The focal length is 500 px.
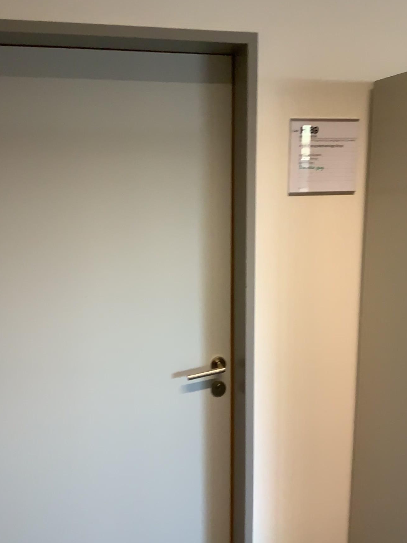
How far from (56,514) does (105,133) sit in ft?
4.03

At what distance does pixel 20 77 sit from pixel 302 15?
2.64ft

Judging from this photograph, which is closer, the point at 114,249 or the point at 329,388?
the point at 114,249

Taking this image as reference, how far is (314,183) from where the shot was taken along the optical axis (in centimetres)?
149

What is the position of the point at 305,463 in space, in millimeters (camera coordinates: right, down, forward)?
(336, 633, 1682)

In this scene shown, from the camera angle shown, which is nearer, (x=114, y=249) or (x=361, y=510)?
(x=114, y=249)

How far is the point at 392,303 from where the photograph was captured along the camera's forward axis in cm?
142

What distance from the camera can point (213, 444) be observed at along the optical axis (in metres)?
1.74

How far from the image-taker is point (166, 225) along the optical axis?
5.11ft

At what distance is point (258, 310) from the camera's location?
5.07 ft

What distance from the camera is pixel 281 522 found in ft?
5.60

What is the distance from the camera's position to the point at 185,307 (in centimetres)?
163

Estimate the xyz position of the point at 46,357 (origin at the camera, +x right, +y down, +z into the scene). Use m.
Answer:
(-0.48, 0.26, 1.55)

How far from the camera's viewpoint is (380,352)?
1488 millimetres

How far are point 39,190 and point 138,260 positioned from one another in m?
0.36

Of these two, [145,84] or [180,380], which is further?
[180,380]

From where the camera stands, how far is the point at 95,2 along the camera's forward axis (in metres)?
1.27

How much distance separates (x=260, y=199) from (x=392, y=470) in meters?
0.86

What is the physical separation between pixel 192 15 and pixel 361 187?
27.0 inches

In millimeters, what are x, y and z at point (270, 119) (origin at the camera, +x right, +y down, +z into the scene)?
(191, -436, 1432)

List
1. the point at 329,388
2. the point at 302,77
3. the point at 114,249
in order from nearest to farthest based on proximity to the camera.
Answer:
1. the point at 302,77
2. the point at 114,249
3. the point at 329,388

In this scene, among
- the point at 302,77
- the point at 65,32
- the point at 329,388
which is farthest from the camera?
the point at 329,388

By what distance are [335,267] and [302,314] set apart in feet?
0.59
